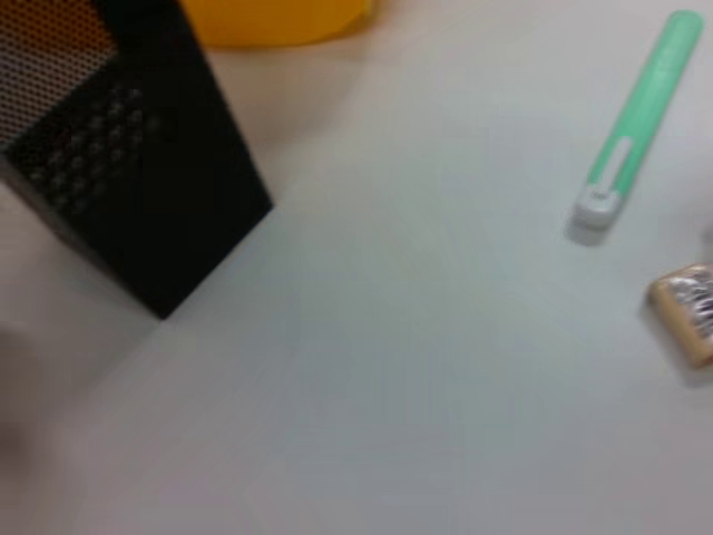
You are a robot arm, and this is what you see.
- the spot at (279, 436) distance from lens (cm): 24.7
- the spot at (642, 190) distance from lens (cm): 27.5
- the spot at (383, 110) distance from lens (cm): 31.8
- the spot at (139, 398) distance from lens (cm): 26.4
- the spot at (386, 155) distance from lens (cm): 30.4
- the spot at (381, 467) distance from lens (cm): 23.6
